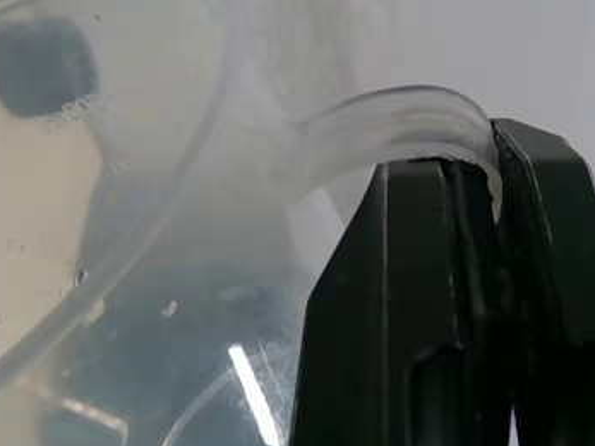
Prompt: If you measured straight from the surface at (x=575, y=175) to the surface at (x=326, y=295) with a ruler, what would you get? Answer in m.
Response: ~0.030 m

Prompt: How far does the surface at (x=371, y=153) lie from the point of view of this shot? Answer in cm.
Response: ~8.7 cm

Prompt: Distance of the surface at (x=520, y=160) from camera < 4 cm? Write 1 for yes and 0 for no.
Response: 0

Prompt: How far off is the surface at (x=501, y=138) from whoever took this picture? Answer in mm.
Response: ~79 mm

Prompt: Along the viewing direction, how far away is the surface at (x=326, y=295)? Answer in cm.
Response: ~6.7 cm

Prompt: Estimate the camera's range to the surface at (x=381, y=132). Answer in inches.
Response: ~3.4 in

